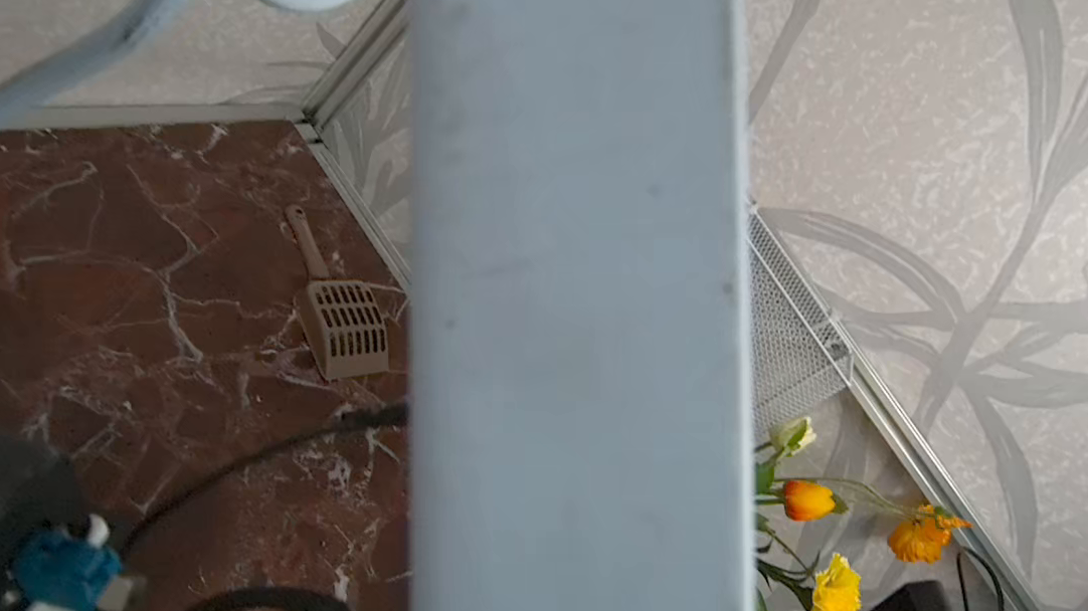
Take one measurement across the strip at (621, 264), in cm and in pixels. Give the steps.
True size ≈ 2.9 cm
Edges: (412, 264), (747, 264)
Size in the image = 747 − 412 = 335 px
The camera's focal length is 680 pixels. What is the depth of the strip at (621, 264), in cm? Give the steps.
Depth = focal length × true size ÷ size in the image = 680 × 2.9 ÷ 335 = 5.9 cm
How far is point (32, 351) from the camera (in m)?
0.477
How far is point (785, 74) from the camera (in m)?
0.714
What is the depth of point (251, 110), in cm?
79.3
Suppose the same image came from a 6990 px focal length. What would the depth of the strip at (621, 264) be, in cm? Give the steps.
Depth = focal length × true size ÷ size in the image = 6990 × 2.9 ÷ 335 = 60.5 cm
